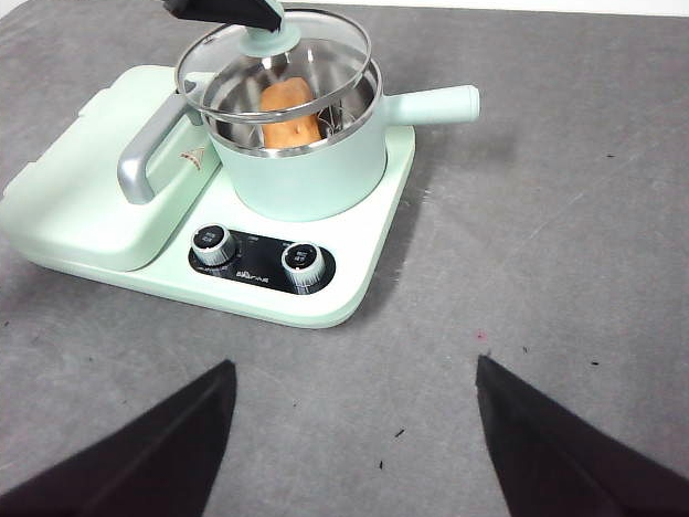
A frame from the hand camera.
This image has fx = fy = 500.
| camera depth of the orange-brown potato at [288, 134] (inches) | 16 |
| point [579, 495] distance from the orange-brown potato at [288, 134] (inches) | 15 |
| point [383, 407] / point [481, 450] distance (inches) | 3 |
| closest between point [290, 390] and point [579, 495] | point [579, 495] |
